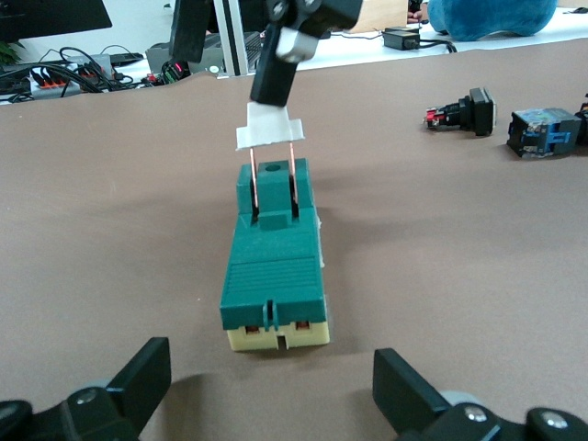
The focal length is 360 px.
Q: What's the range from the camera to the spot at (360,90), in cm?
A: Somewhere near 51.9 centimeters.
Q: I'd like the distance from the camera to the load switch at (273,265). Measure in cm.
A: It's roughly 16.0 centimeters from the lens.
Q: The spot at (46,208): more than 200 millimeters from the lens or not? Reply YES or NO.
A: YES
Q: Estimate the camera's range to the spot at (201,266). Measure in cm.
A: Somewhere near 21.3 centimeters.
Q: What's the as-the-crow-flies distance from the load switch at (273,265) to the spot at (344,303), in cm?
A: Roughly 4.3 centimeters.
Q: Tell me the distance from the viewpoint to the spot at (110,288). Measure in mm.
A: It's about 204 millimeters away.
